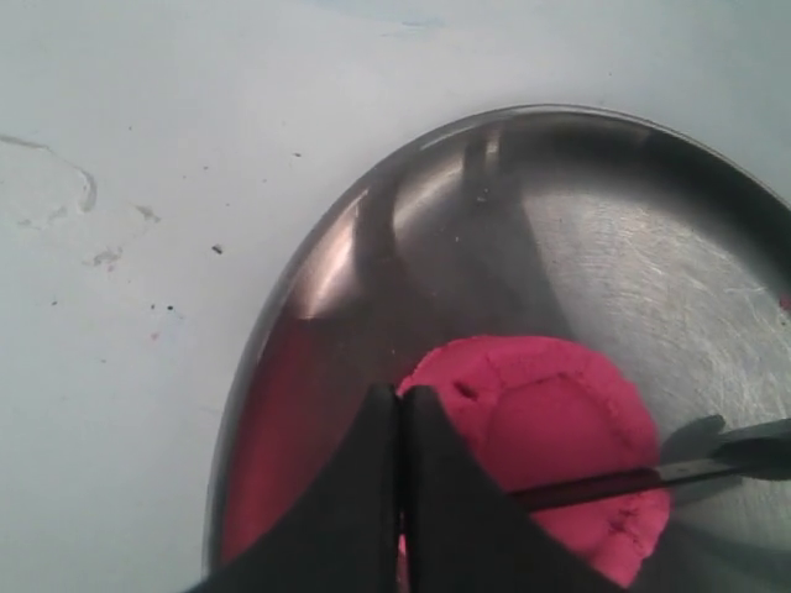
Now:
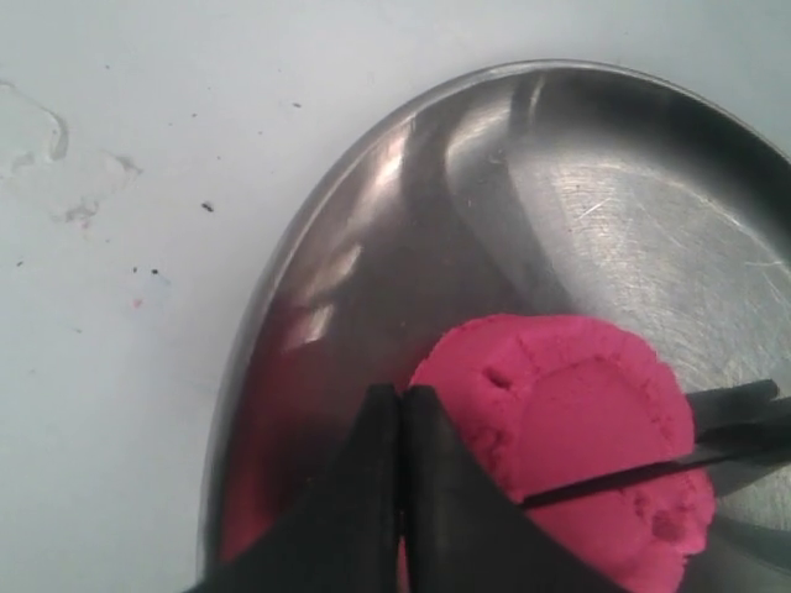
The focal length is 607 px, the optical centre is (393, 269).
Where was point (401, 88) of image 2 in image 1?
[394, 135]
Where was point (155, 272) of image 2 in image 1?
[170, 308]
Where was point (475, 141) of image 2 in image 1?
[461, 182]
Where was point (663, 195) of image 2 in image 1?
[645, 227]
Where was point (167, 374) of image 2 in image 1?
[180, 399]
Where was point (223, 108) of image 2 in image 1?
[231, 160]
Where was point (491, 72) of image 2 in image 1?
[474, 119]
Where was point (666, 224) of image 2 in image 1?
[649, 254]
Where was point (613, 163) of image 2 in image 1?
[596, 198]
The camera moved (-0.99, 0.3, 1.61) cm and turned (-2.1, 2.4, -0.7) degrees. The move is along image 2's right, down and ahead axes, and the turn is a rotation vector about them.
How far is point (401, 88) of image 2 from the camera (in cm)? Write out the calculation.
In image 1: (394, 135)
Lens distortion: small
With the camera's turn undone = (394, 135) rotated by (2.1, -2.4, 0.7) degrees = (370, 111)
Disparity in x = 370 - 401 = -31 px
Pixels from centre = 370 - 393 = -23 px
Depth = (focal length × move right - pixels from centre × move ahead) / disparity = (607 × (-0.99) - (-23) × 1.61) / (-31) = (-600.93 - (-37.03)) / (-31) = -563.9 / (-31) = 18.2 cm
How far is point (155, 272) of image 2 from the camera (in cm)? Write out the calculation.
In image 1: (170, 308)
Lens distortion: small
With the camera's turn undone = (170, 308) rotated by (2.1, -2.4, 0.7) degrees = (141, 283)
Disparity in x = 141 - 155 = -14 px
Pixels from centre = 141 - 393 = -252 px
Depth = (focal length × move right - pixels from centre × move ahead) / disparity = (607 × (-0.99) - (-252) × 1.61) / (-14) = (-600.93 - (-405.72)) / (-14) = -195.21 / (-14) = 13.9 cm
